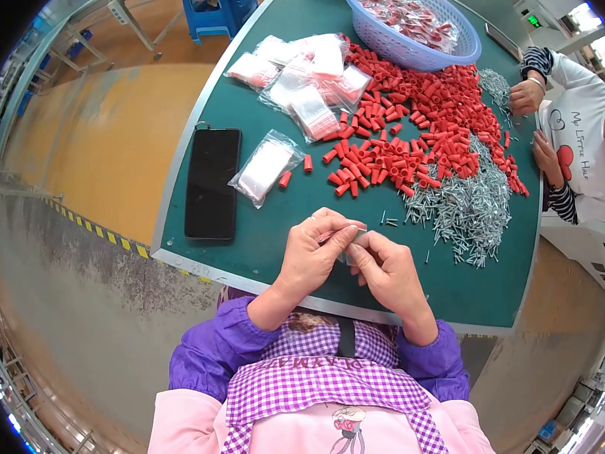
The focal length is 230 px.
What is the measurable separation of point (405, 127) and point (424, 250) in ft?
0.684

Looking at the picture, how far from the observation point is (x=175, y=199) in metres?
0.316

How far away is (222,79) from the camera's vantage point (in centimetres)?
31.9

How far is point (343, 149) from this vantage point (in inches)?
12.69

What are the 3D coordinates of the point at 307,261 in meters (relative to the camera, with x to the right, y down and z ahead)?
(0.005, 0.037, 0.251)

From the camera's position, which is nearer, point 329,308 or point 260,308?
point 260,308

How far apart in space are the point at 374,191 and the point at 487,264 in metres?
0.277

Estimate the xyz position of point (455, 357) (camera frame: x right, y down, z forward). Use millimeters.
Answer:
(224, 191, 247)

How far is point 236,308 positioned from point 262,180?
0.170 metres

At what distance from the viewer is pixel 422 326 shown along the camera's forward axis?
24.0 centimetres

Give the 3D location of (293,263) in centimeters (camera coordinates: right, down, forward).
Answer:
(-1.0, 4.0, 25.3)

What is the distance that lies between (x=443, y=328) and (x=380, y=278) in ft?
0.448

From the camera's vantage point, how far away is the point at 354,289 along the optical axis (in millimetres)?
334

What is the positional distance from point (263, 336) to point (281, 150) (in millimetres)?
251

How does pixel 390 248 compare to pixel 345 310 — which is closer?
pixel 390 248

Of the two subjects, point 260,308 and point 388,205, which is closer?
point 260,308

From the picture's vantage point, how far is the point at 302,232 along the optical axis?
259 mm

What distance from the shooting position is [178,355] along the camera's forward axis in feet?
0.804

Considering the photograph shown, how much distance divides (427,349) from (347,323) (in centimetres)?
12.4

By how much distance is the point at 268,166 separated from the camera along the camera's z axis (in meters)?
0.310

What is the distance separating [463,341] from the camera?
45.58 inches
